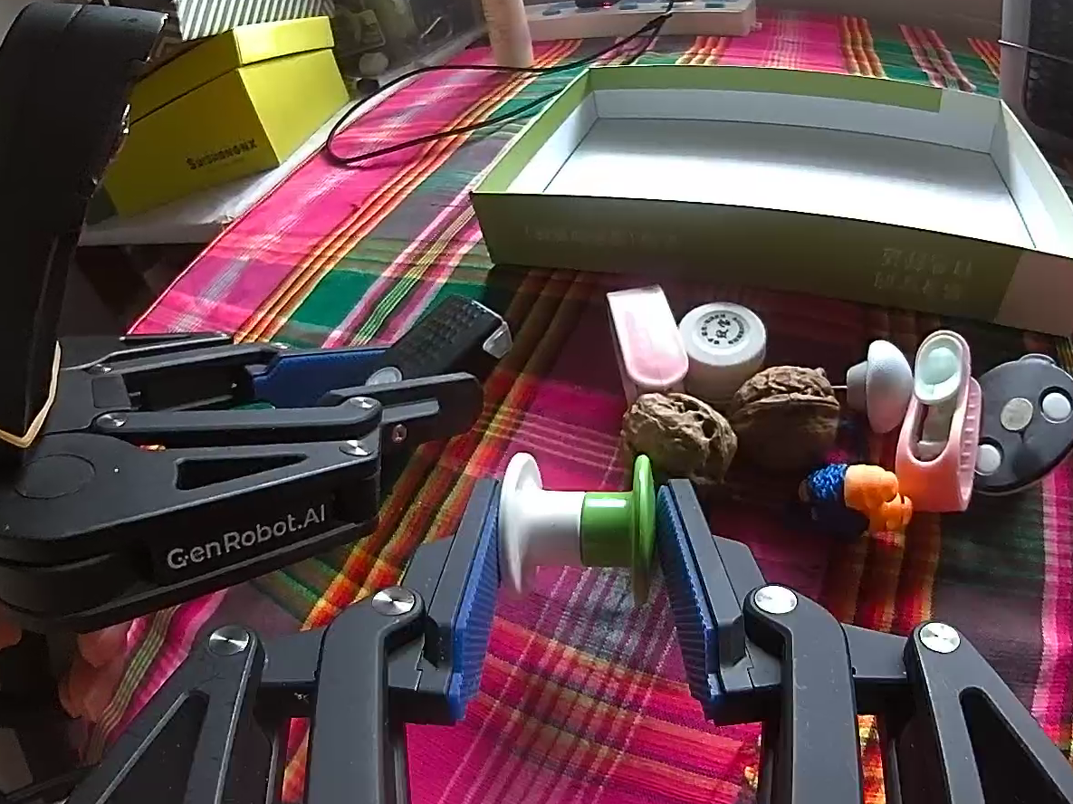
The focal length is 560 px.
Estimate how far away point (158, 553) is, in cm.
6.4
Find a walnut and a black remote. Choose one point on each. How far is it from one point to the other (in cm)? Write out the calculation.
Walnut: pixel (678, 432), depth ≈ 13.1 cm
Black remote: pixel (456, 338), depth ≈ 17.4 cm
Offset across the image ≈ 6.7 cm
Depth offset = 17.4 − 13.1 = 4.3 cm
Distance = √(offset across the image² + depth offset²) = √(6.7² + 4.3²) = 8.0 cm
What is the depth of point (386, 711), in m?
0.057
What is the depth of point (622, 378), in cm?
16.3
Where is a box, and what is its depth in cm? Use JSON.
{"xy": [875, 190], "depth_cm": 22.3}
